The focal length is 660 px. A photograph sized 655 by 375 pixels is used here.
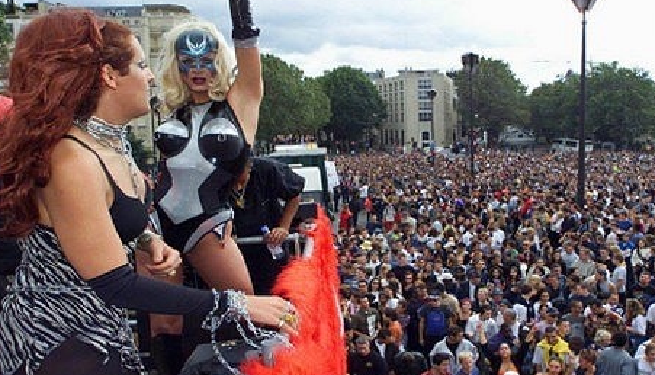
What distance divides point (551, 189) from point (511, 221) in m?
7.08

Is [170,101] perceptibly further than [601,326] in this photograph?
No

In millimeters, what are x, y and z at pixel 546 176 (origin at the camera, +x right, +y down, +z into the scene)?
(11394, -561, 33543)

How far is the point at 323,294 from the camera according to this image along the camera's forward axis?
295 centimetres

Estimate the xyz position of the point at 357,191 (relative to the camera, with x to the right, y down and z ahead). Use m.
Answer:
(1.35, 0.16, 28.81)

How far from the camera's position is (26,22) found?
1.99 metres

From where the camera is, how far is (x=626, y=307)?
919 centimetres

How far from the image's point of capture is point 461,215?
19162 mm

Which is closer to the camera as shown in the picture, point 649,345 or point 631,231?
point 649,345

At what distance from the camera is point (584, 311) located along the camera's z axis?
29.9ft

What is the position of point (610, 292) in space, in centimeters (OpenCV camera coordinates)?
(434, 162, 987)

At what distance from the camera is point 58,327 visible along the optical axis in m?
1.90

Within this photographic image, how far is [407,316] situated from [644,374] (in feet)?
11.2

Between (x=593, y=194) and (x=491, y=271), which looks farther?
(x=593, y=194)

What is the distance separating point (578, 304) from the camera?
8.93 meters

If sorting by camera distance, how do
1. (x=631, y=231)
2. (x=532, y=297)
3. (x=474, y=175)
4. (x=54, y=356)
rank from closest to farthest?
1. (x=54, y=356)
2. (x=532, y=297)
3. (x=631, y=231)
4. (x=474, y=175)

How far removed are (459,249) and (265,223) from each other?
413 inches

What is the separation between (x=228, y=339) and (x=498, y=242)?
14085 millimetres

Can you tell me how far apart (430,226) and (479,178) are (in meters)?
17.2

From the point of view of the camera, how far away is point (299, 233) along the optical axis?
150 inches

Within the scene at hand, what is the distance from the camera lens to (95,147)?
1847mm

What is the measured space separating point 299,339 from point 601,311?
25.5 ft

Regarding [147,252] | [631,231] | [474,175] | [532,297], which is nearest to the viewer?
[147,252]
